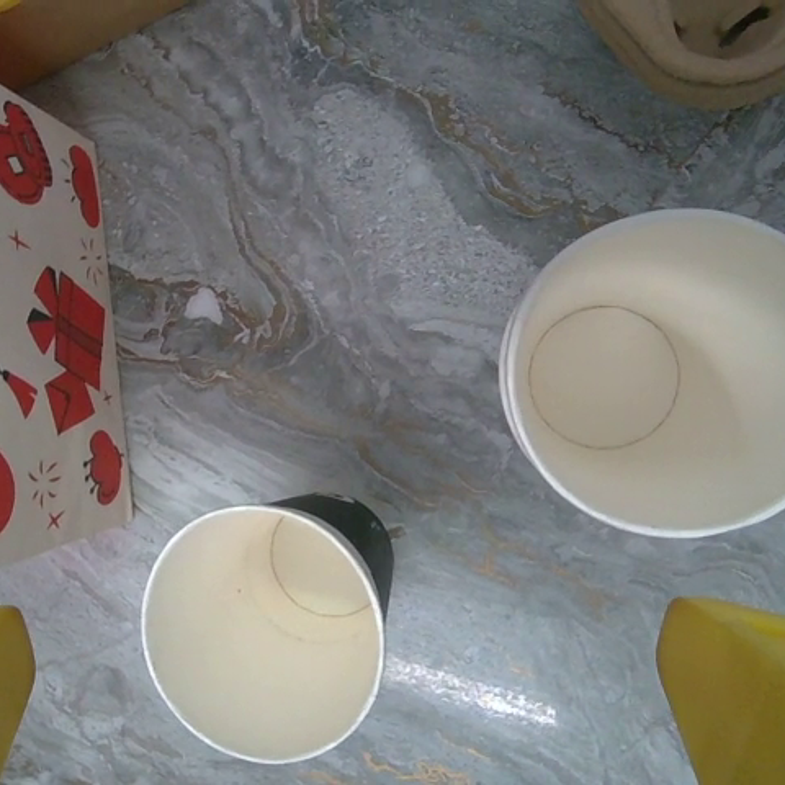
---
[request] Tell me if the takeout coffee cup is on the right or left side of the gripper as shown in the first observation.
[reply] right
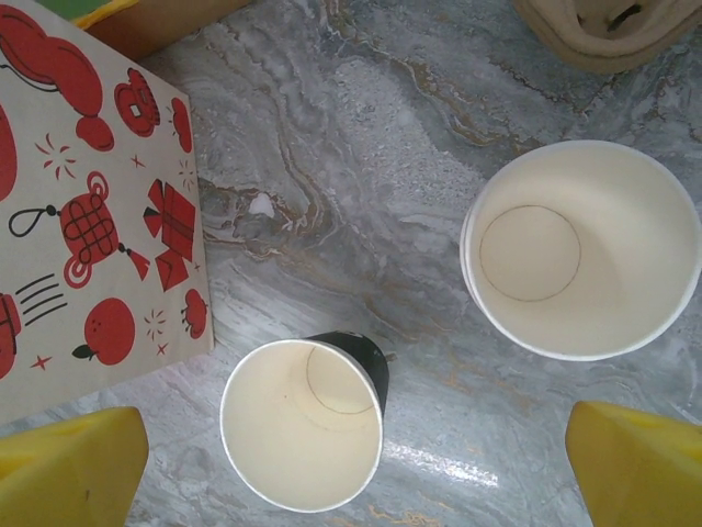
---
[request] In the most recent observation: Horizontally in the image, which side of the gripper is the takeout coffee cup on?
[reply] right
